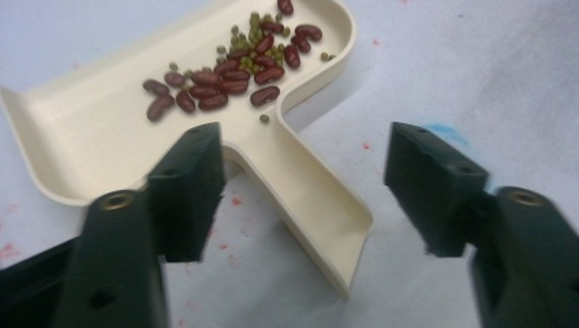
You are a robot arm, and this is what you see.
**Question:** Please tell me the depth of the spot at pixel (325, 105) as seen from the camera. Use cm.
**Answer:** 15.9 cm.

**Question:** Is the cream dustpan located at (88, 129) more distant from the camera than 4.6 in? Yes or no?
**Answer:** Yes.

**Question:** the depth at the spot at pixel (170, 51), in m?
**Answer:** 0.178 m.

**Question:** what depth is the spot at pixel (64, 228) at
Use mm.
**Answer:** 134 mm.

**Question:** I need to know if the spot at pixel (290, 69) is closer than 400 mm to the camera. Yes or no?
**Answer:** Yes.

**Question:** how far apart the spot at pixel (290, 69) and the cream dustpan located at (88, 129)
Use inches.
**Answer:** 4.5 in.

